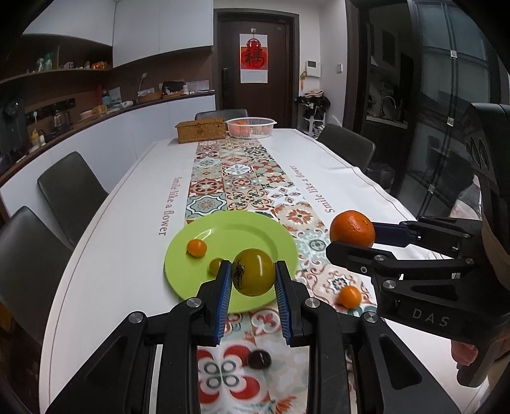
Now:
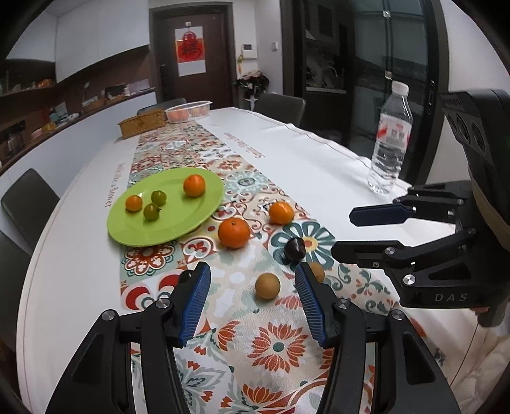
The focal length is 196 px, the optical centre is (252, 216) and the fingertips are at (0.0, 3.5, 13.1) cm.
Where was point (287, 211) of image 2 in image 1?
[355, 297]
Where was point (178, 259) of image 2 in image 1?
[246, 329]
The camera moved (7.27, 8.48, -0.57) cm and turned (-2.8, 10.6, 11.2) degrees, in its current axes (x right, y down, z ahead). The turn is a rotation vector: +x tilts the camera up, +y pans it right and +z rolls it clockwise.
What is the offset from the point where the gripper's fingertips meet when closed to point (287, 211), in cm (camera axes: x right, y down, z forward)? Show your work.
In image 1: (355, 297)
Lens distortion: too large to triangulate
Depth by eye ≈ 26.6 cm
Right of the camera = (x - centre x) × depth / focal length = (287 - 252) × 26.6 / 196 = 4.8 cm
Down from the camera = (y - centre y) × depth / focal length = (211 - 216) × 26.6 / 196 = -0.7 cm
From the fingertips = (right, down, depth) - fingertips = (4.8, -0.7, 26.6) - (0.0, 3.5, 13.1) = (4.8, -4.2, 13.5) cm
Is that point where the fingertips would close? no
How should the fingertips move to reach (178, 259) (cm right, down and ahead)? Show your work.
In image 1: (246, 329)
Lens distortion: too large to triangulate
Depth by eye ≈ 23.6 cm
Right of the camera ≈ -9.6 cm
Down from the camera ≈ 5.6 cm
From the fingertips = (right, down, depth) - fingertips = (-9.6, 5.6, 23.6) - (0.0, 3.5, 13.1) = (-9.6, 2.1, 10.5) cm
Is that point where the fingertips would close? no
